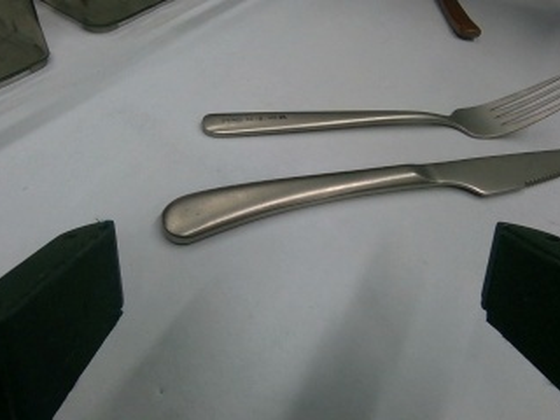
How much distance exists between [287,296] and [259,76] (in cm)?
12.3

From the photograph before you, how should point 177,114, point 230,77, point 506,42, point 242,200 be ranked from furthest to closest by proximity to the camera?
point 506,42 → point 230,77 → point 177,114 → point 242,200

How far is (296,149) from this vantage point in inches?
6.81

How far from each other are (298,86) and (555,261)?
6.18 inches

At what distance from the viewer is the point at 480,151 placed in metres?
0.196

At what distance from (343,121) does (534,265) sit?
12.6 cm

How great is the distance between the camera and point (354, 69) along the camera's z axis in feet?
0.725

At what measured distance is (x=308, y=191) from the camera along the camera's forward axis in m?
0.155

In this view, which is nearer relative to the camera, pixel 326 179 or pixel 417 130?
pixel 326 179

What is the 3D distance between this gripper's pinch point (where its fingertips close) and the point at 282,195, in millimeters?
41

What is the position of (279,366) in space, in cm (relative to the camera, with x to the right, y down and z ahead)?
(0.0, 4.8, 11.7)

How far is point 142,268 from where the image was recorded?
12.7 cm

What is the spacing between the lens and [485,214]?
170 mm

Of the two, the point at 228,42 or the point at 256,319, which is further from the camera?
the point at 228,42

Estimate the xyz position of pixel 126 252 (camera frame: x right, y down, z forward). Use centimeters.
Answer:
(-5.3, 1.5, 12.9)

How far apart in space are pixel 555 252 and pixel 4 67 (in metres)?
0.205

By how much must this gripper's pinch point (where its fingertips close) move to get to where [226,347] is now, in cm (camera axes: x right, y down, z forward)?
(-2.2, 3.5, 0.3)

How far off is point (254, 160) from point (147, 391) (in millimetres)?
97

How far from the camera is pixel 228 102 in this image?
0.184m

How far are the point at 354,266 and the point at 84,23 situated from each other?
184 mm

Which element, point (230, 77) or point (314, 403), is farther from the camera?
point (230, 77)

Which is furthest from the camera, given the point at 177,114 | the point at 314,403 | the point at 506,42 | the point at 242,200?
the point at 506,42

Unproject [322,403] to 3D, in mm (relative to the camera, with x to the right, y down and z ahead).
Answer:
(13, 57, 113)

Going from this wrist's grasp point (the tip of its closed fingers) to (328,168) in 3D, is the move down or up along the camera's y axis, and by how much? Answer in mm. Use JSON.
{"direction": "up", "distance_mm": 26}

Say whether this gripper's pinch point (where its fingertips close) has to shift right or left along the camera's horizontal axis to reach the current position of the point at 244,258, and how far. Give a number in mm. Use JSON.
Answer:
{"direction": "left", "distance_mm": 19}

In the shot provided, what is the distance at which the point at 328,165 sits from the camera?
17.1cm

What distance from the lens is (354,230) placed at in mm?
152
